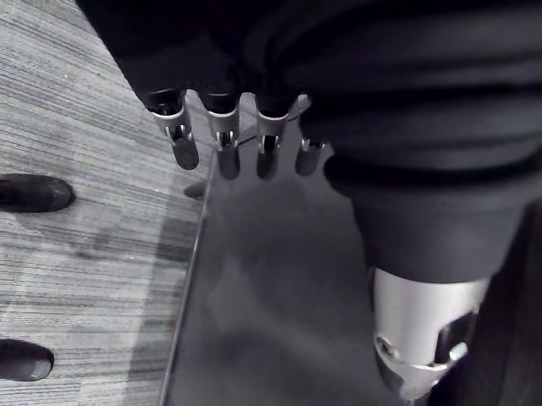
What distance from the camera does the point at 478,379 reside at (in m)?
0.095

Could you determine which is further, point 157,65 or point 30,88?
point 30,88

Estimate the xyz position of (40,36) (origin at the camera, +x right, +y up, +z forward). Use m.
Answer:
(-0.448, 0.326, 0.468)

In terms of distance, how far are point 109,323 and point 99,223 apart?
0.214 meters

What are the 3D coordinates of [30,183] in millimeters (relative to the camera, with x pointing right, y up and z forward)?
(-427, 46, 437)

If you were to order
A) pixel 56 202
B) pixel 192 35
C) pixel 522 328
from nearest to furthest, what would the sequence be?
pixel 192 35 → pixel 522 328 → pixel 56 202

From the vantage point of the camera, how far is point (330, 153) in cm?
17.5

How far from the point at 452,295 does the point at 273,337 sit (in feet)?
0.584

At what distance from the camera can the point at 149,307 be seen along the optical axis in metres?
0.584

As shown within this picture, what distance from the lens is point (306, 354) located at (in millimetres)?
180

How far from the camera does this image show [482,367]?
0.094 meters

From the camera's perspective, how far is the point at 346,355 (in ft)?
0.526

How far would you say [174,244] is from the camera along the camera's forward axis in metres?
0.611

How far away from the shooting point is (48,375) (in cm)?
49.0

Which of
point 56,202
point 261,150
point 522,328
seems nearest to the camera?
point 522,328

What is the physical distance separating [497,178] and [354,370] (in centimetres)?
14.8

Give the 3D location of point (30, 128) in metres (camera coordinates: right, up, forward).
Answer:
(-0.461, 0.150, 0.469)

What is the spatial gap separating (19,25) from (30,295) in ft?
1.649

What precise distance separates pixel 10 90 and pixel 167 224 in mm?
366

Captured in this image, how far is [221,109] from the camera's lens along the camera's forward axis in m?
0.127

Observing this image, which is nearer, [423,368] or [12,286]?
[423,368]

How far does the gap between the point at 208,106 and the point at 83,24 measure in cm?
60.6
